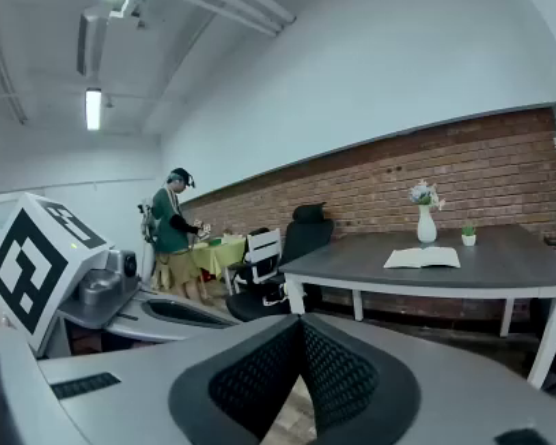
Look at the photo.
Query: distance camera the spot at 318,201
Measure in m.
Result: Somewhere near 1.771 m.
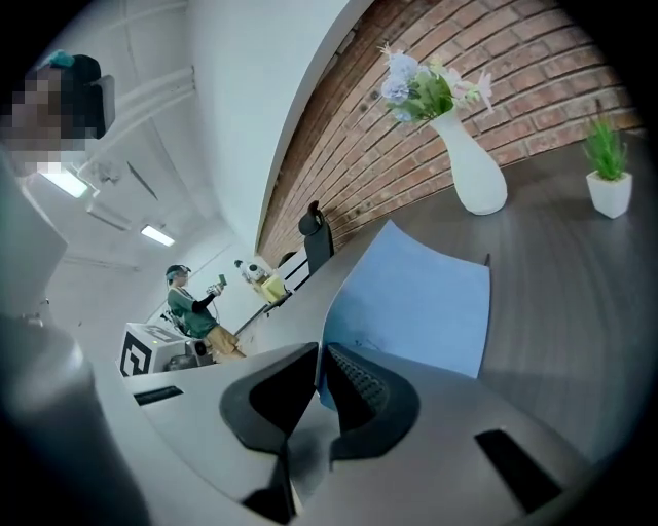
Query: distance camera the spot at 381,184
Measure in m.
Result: Somewhere near 0.650 m.
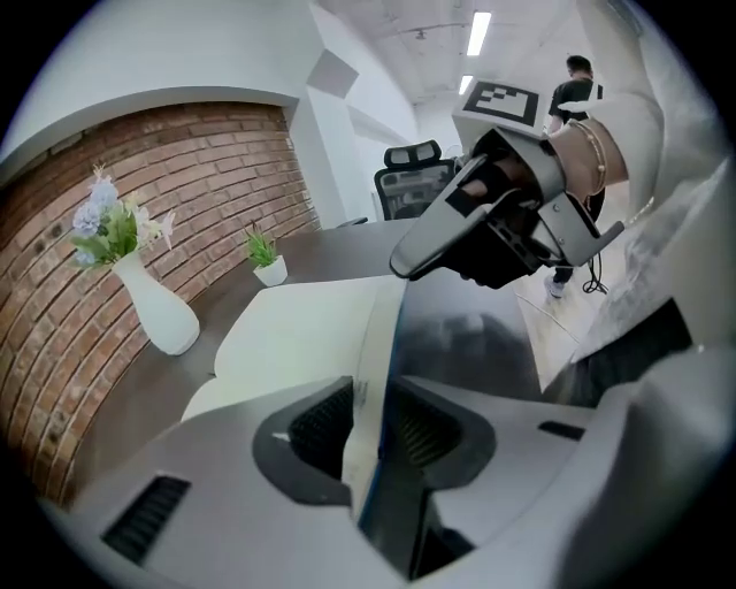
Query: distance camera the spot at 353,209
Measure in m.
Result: Somewhere near 1.019 m.
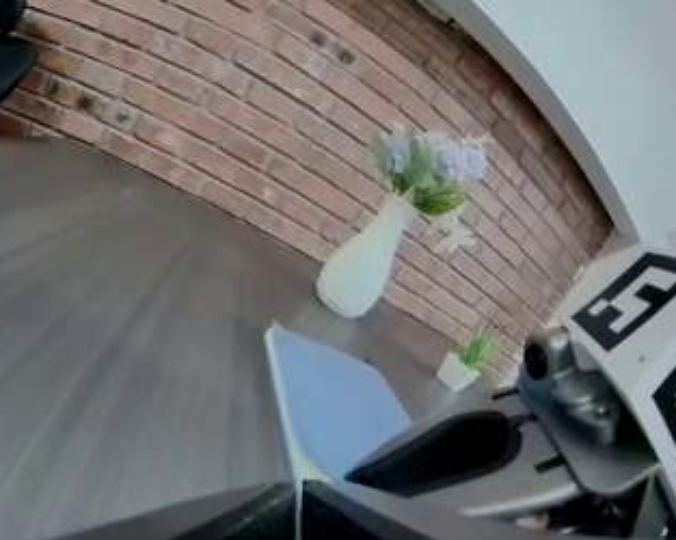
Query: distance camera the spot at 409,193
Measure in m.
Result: Somewhere near 0.491 m.
